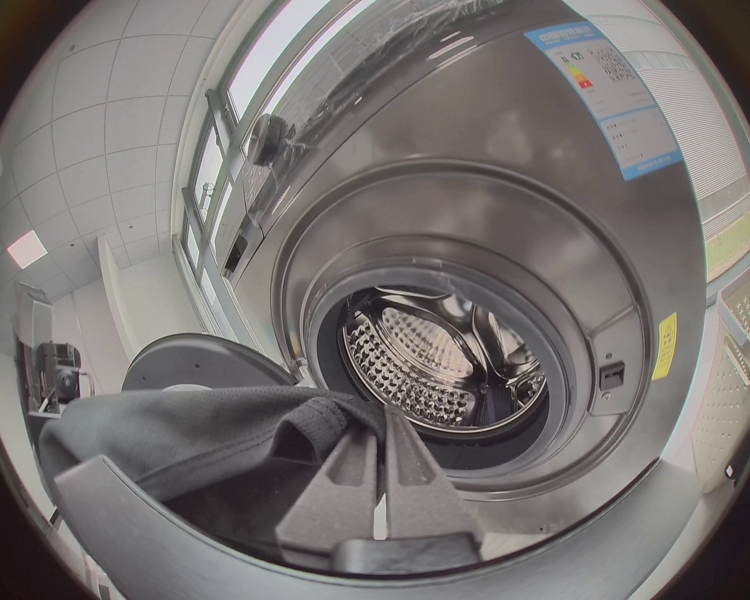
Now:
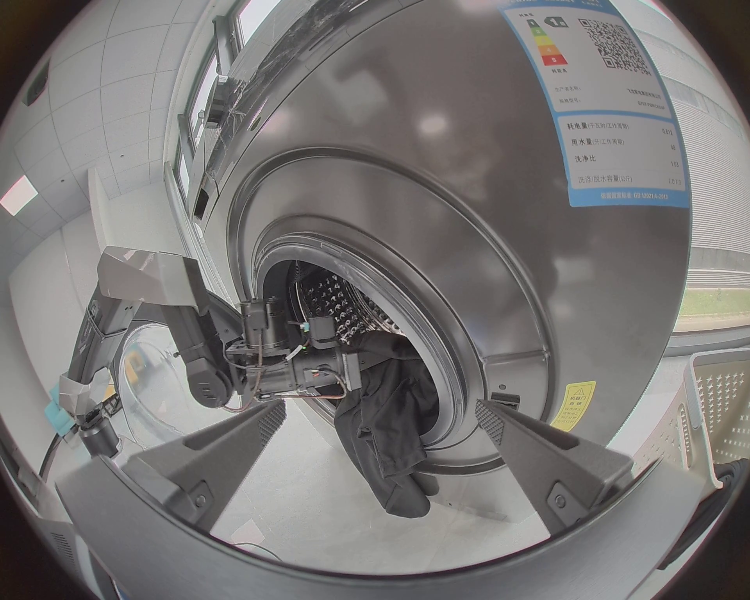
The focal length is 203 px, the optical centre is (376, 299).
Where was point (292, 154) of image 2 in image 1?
[371, 176]
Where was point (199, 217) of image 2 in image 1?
[231, 269]
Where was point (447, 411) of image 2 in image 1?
[558, 411]
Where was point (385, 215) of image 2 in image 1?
[483, 217]
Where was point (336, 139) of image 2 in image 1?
[426, 155]
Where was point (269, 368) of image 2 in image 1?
moved
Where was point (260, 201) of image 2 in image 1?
[321, 234]
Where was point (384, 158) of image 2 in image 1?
[480, 165]
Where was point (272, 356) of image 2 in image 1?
moved
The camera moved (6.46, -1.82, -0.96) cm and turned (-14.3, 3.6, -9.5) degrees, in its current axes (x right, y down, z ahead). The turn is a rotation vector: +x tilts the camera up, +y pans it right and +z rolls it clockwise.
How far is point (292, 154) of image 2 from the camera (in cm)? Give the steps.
Same point in image 1: (371, 176)
Lens distortion: too large to triangulate
Depth ≈ 11.7 cm
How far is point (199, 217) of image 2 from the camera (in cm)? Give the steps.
Same point in image 1: (231, 269)
Lens distortion: too large to triangulate
Depth ≈ 28.6 cm
